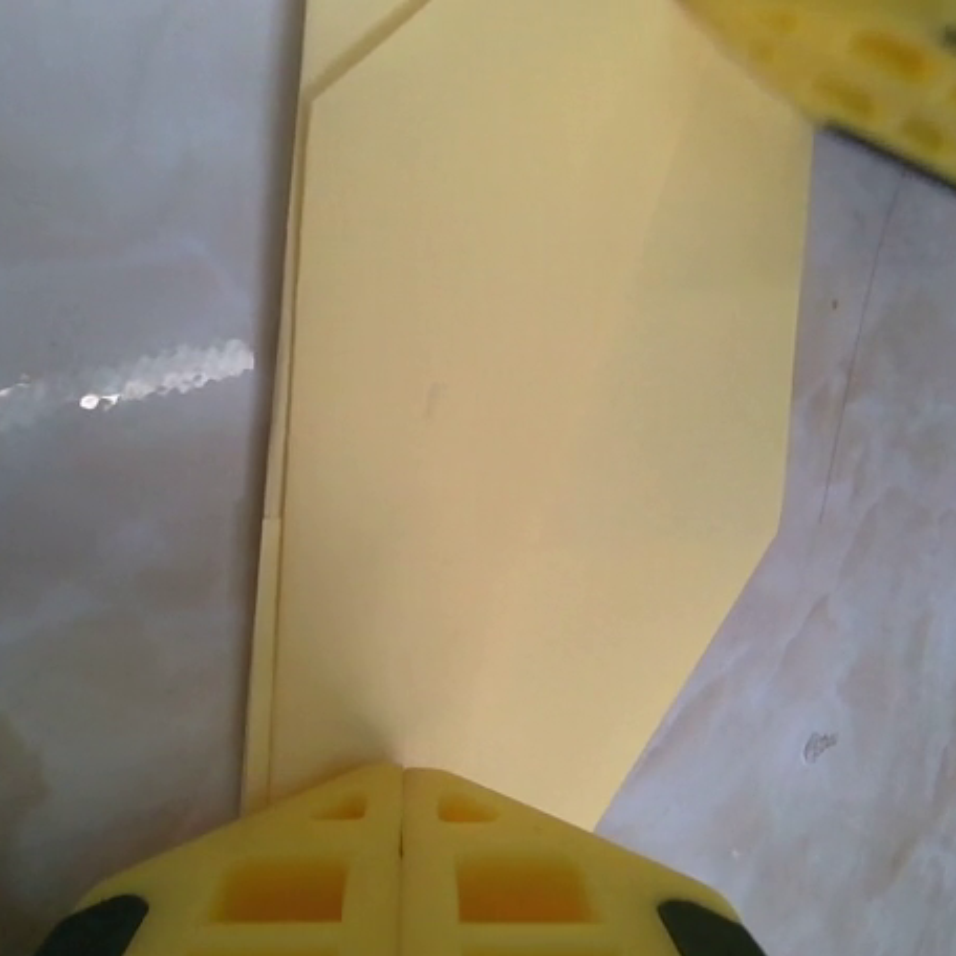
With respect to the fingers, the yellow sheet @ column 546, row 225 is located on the right.
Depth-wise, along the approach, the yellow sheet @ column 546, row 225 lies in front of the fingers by 35 mm.
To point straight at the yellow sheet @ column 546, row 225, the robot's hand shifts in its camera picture up.
